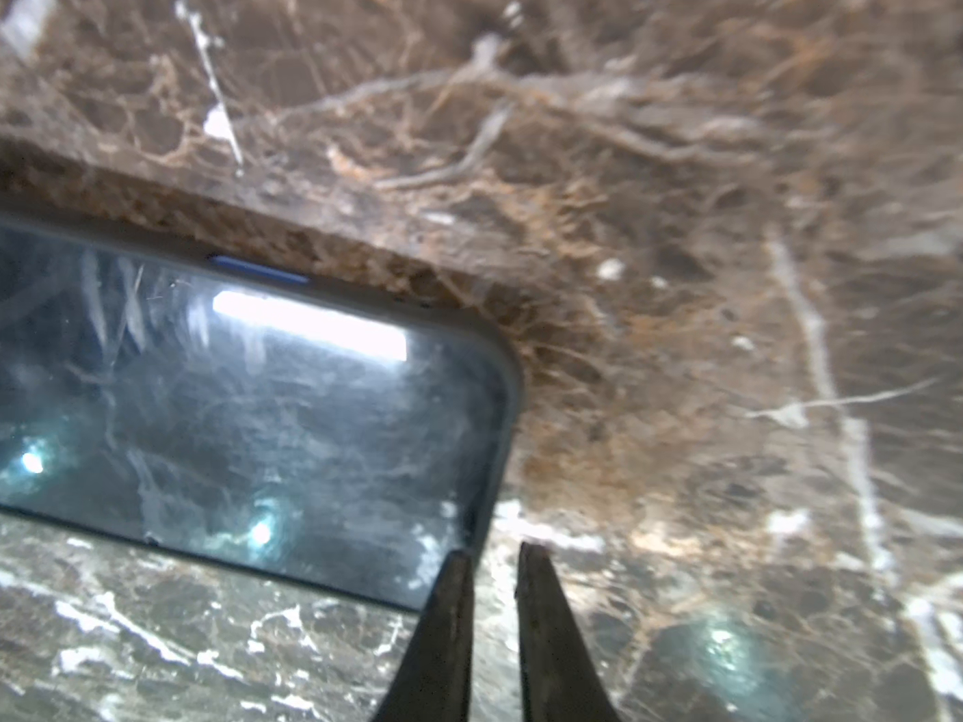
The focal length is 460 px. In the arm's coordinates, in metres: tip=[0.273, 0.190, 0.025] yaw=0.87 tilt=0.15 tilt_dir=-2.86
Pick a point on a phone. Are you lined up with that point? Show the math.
Phone: at (93, 375)
Where the gripper would land: (499, 516)
Offset right in the image ~ -0.081 m
Offset up in the image ~ 0.036 m
Image right, in the arm's axes = (cos(yaw), sin(yaw)) = (cos(0.87), sin(0.87)) = (0.645, 0.764)
Image up, in the arm's axes = (-sin(yaw), cos(yaw)) = (-0.764, 0.645)
Move = offset right * image right + offset up * image up = -0.081 * (0.645, 0.764) + 0.036 * (-0.764, 0.645) = (-0.080, -0.039) m
Target = tip + move = (0.273, 0.190) + (-0.080, -0.039) = (0.193, 0.151) m
Length of the move = sqrt((-0.080)**2 + (-0.039)**2) = 0.089 m
Lined up (within 0.02 m)? 0.089 >= 0.02, so no
